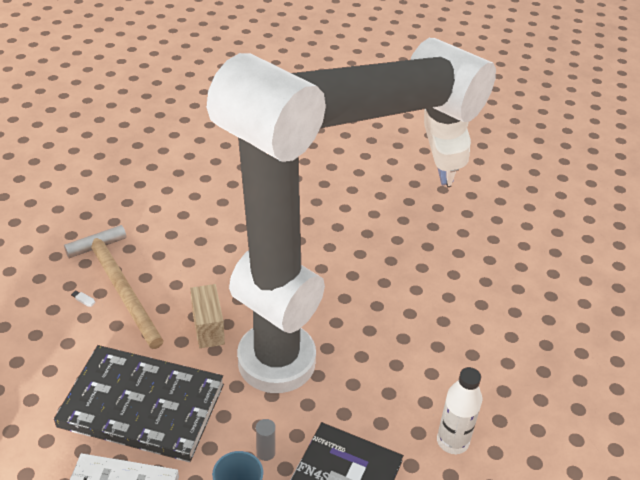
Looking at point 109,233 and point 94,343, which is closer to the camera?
point 94,343

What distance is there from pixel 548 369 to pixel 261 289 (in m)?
0.517

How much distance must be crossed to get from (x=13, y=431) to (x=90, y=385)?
0.128 m

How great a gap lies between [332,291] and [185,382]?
32.5cm

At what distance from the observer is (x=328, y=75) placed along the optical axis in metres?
1.030

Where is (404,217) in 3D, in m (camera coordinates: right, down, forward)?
(0.167, -0.044, 1.627)

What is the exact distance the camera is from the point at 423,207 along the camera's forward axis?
165.1cm

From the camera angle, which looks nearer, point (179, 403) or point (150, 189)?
point (179, 403)

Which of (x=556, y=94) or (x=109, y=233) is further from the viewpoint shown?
(x=556, y=94)

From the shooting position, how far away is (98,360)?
1314 mm

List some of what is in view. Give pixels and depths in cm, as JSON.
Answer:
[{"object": "block", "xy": [207, 316], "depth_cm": 134.2}, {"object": "hammer", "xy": [117, 278], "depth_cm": 144.2}]

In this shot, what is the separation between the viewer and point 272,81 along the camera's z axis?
3.097ft

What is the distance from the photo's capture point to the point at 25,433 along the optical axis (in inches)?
48.76

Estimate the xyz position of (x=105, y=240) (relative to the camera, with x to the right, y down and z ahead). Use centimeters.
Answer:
(-39.5, 0.1, 152.0)

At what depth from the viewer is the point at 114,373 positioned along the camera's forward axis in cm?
129.6

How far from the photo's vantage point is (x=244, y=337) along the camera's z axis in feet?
4.412

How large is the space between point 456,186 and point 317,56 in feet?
1.868

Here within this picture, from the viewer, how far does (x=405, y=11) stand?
223.9 centimetres
